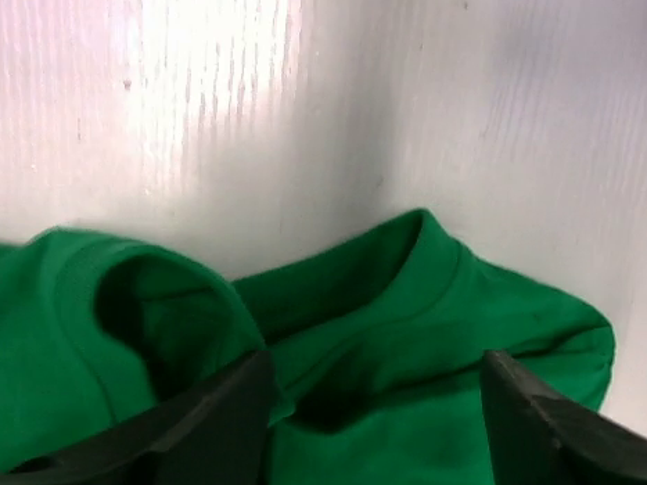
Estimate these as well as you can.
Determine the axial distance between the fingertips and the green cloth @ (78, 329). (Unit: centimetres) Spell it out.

One centimetre

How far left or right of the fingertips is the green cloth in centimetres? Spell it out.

Left by nine centimetres

